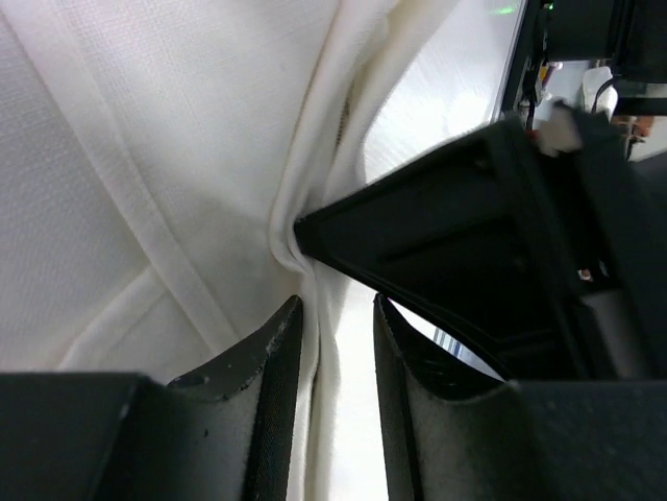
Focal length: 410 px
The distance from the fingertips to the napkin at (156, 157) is 0.077 m.
